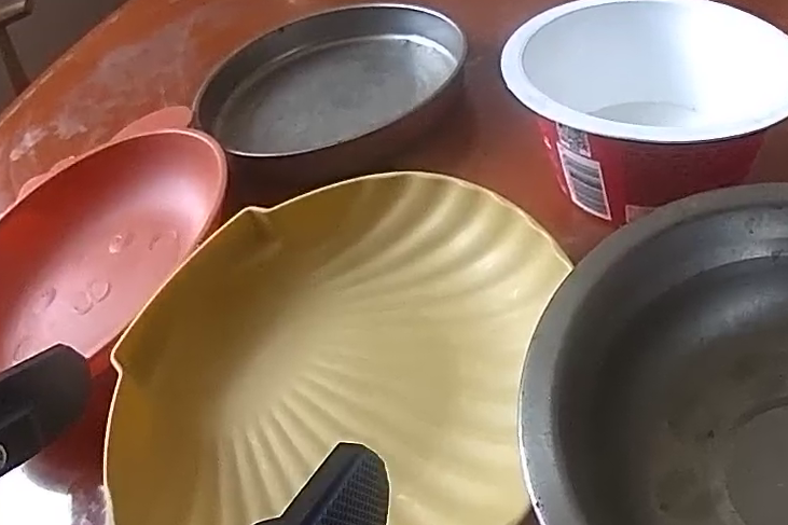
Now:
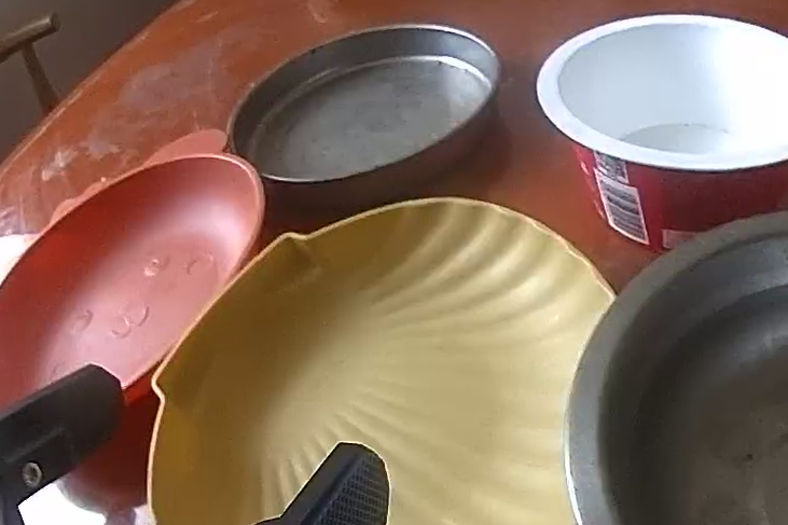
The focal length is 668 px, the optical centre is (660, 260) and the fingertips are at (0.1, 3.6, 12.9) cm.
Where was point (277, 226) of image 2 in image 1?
[238, 201]
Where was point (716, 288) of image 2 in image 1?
[676, 261]
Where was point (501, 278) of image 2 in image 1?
[461, 252]
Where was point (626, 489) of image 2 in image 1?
[581, 464]
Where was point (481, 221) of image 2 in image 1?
[441, 194]
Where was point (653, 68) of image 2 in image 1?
[620, 45]
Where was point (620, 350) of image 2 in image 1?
[576, 323]
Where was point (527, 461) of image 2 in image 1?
[482, 435]
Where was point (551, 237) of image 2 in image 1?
[512, 211]
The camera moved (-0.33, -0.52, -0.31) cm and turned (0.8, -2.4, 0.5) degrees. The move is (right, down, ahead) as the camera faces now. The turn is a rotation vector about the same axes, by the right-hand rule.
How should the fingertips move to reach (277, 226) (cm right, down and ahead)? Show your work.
Same point in image 1: (238, 201)
Lens distortion: too large to triangulate
Depth: about 24.8 cm
Right of the camera: about -16.2 cm
Down from the camera: about -1.4 cm
From the fingertips = (right, down, depth) - fingertips = (-16.2, -1.4, 24.8) - (0.1, 3.6, 12.9) = (-16.3, -5.0, 11.9) cm
Between the fingers? no
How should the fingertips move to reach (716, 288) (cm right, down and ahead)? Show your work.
Same point in image 1: (676, 261)
Lens distortion: small
Without the rotation = (676, 261) rotated by (-0.8, 2.4, -0.5) degrees = (704, 270)
Shift in y = 270 - 288 = -18 px
Pixels from centre = 270 - 260 = 10 px
Depth = (focal length * move down - pixels from centre * move ahead) / shift = (668 * (-0.52) - 10 * (-0.31)) / (-18) = (-347.36 - (-3.1)) / (-18) = -344.26 / (-18) = 19.1 cm
Right of the camera = (x - centre x) * depth / focal length = (716 - 660) * 19.1 / 668 = 1.6 cm
Down from the camera = (y - centre y) * depth / focal length = (288 - 260) * 19.1 / 668 = 0.8 cm
From the fingertips = (right, down, depth) - fingertips = (1.6, 0.8, 19.1) - (0.1, 3.6, 12.9) = (1.5, -2.8, 6.2) cm
Between the fingers? no
